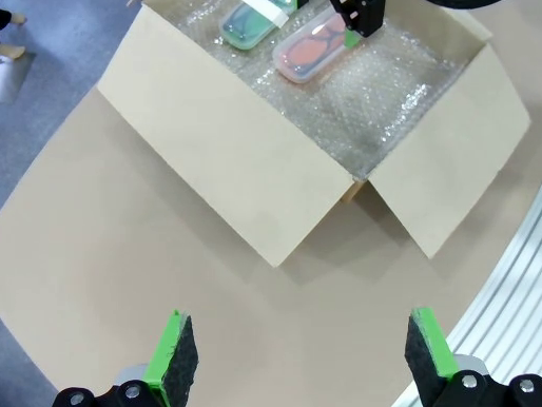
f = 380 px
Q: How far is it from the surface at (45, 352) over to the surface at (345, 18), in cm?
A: 57.9 cm
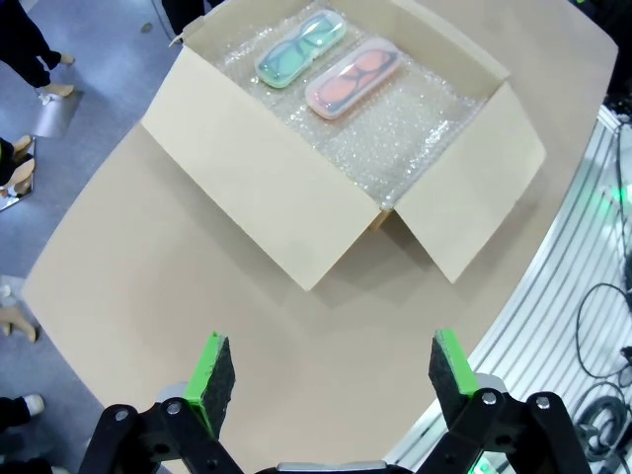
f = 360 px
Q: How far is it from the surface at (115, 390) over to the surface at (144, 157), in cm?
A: 35.1 cm
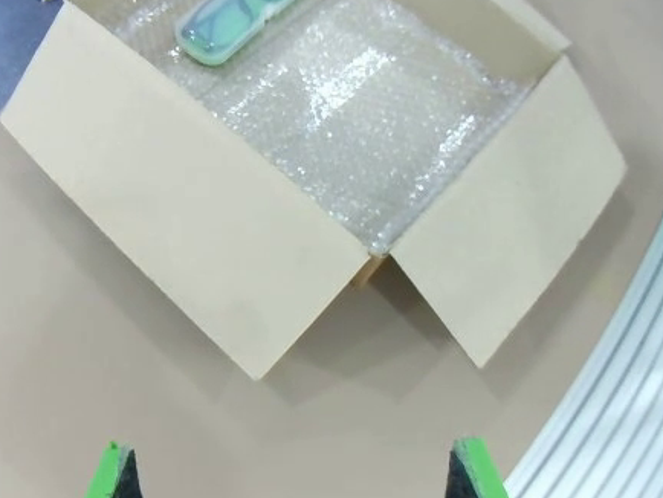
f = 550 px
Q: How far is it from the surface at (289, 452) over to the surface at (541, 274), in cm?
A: 24.8 cm
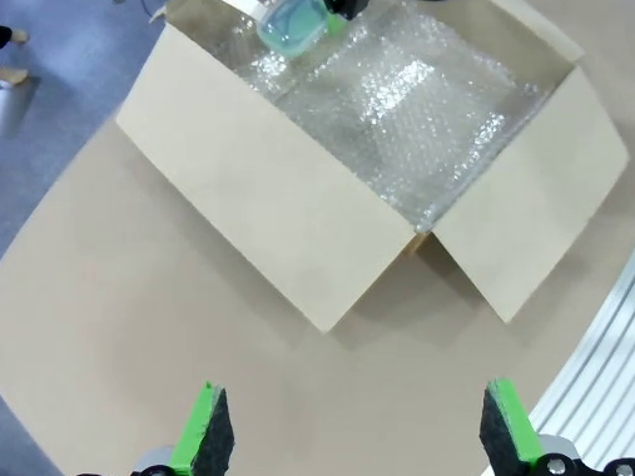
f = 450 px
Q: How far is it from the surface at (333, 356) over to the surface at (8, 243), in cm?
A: 160.9 cm
